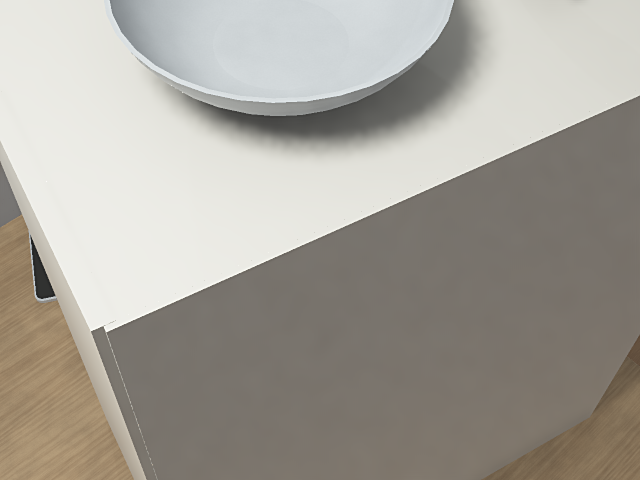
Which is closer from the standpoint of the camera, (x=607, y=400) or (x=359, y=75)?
(x=359, y=75)

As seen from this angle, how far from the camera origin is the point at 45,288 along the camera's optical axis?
1102 millimetres

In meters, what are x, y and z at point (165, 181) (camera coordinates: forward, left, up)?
(0.456, 0.080, 0.030)

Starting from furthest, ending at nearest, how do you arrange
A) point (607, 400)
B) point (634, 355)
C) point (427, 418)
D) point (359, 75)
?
point (634, 355) > point (607, 400) > point (427, 418) > point (359, 75)

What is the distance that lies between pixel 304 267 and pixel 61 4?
23.4 cm

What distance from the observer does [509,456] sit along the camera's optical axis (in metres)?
0.96

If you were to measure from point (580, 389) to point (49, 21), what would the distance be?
638 millimetres

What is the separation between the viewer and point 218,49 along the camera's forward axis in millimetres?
510

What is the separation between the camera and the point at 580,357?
0.82 metres

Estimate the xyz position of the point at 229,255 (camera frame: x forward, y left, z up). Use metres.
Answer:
(0.429, 0.044, -0.008)

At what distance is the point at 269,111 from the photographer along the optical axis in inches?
17.17

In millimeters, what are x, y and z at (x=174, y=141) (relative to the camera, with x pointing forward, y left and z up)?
(473, 78, 53)

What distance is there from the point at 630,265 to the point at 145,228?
0.43 m

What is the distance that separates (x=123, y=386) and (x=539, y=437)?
63.3 centimetres

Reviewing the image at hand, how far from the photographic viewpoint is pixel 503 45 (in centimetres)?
52.2

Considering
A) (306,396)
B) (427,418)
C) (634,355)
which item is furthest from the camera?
(634,355)

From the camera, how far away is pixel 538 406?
2.861 feet

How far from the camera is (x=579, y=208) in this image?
0.57 metres

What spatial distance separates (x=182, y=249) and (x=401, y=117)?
0.14 m

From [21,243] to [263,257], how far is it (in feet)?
2.65

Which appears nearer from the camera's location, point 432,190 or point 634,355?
point 432,190

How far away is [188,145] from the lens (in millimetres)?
471
